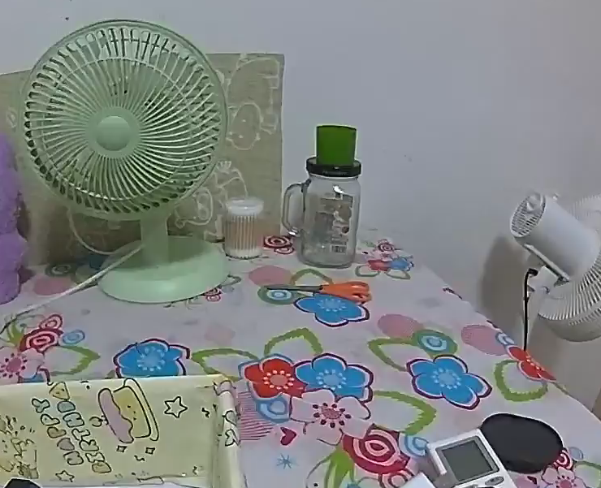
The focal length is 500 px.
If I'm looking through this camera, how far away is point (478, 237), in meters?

0.951m, roughly.

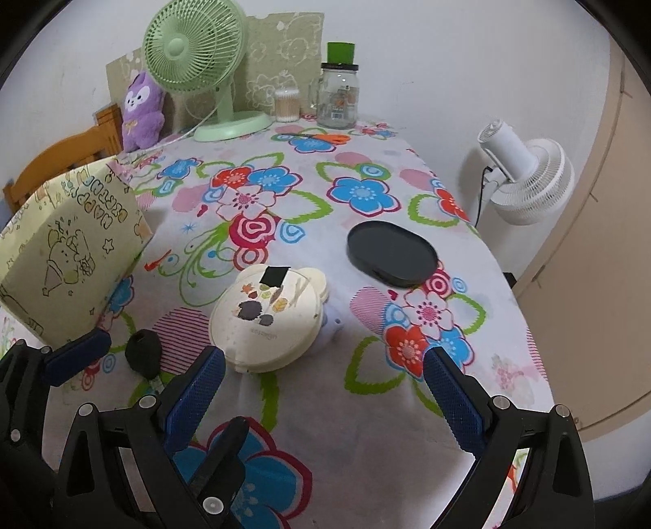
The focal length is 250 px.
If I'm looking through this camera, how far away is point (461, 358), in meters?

0.145m, roughly.

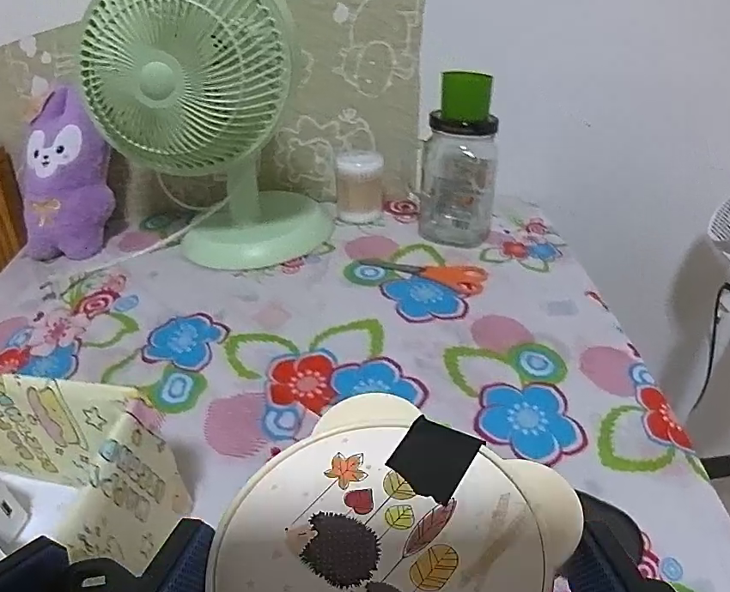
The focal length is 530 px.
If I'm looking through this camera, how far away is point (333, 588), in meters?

0.093m, roughly.

